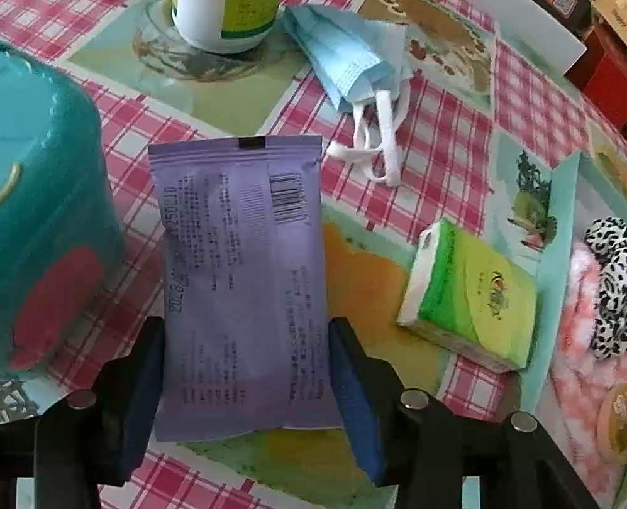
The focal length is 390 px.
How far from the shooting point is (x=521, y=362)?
0.147 m

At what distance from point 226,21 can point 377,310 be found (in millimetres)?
151

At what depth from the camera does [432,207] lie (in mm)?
188

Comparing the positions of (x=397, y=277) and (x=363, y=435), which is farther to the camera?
(x=397, y=277)

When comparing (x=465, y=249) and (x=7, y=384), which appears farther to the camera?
(x=465, y=249)

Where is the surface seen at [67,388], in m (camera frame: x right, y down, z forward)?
(-0.086, 0.051, 0.113)

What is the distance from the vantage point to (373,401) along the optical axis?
0.084 meters

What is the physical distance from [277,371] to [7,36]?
231 mm

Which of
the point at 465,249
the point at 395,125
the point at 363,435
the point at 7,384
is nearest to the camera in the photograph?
the point at 363,435

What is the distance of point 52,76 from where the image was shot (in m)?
0.060

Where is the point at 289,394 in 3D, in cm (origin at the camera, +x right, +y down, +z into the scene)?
(-0.6, 4.3, 11.3)

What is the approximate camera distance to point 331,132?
185mm

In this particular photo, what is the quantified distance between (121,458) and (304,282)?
74 millimetres

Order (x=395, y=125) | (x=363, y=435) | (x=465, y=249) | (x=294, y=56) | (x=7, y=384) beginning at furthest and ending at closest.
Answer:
(x=294, y=56) > (x=395, y=125) > (x=465, y=249) > (x=7, y=384) > (x=363, y=435)

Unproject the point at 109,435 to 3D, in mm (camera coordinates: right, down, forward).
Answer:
(-40, 39, 66)

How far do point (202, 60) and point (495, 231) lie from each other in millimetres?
183

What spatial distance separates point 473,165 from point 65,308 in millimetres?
215

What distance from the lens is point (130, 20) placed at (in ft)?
0.573

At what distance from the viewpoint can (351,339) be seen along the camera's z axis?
109 mm

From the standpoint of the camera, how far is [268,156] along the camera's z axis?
0.423 ft

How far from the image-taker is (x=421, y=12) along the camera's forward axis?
25.8cm

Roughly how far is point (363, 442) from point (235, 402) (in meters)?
0.044
